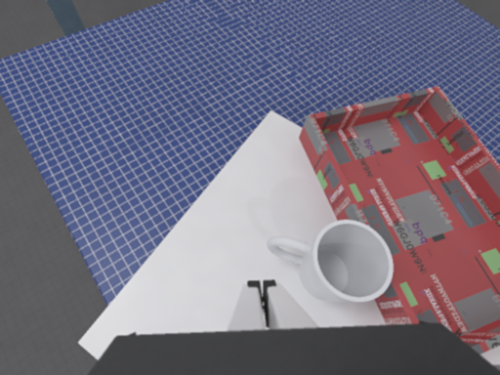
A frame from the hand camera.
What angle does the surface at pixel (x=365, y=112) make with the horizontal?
89 deg
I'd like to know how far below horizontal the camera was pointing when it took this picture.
64 deg
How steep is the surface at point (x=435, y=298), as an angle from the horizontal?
0 deg
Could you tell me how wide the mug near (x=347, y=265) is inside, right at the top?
6.8 cm
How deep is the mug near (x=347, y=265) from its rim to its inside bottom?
8.5 cm
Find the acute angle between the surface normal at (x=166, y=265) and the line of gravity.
0 deg
